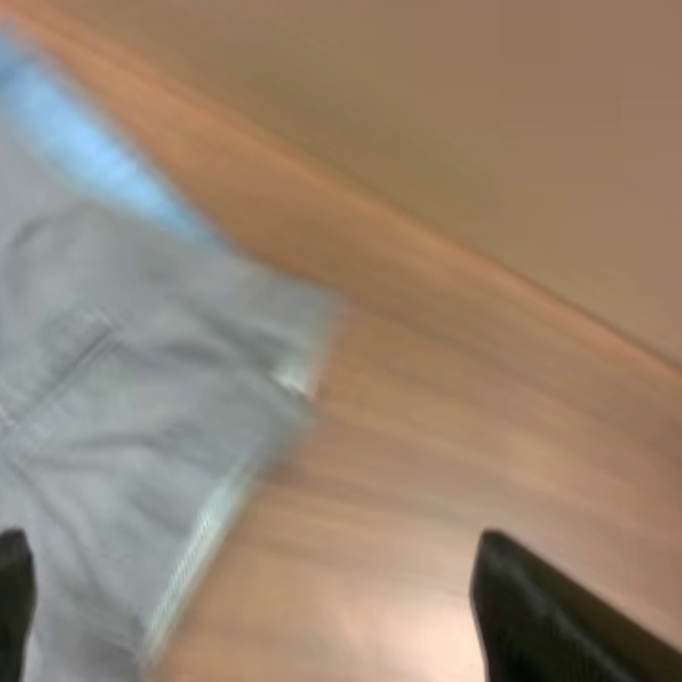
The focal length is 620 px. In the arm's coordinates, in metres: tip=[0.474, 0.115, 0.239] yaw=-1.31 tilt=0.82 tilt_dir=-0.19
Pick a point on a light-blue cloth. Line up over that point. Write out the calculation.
Light-blue cloth: pixel (44, 107)
Where the gripper would land: (68, 524)
Gap right in the image ≈ -0.027 m
Gap up in the image ≈ 0.206 m
Image right, in the arm's axes = (cos(yaw), sin(yaw)) = (cos(-1.31), sin(-1.31)) = (0.258, -0.966)
Image up, in the arm's axes = (-sin(yaw), cos(yaw)) = (0.966, 0.258)
Move = gap right × image right + gap up × image up = -0.027 × (0.258, -0.966) + 0.206 × (0.966, 0.258) = (0.192, 0.079) m
Goal = tip + move = (0.474, 0.115) + (0.192, 0.079) = (0.666, 0.194) m
Length of the move = √(0.192² + 0.079²) = 0.208 m
Lined up before the move (within 0.02 m)? 0.208 ≥ 0.02, so no
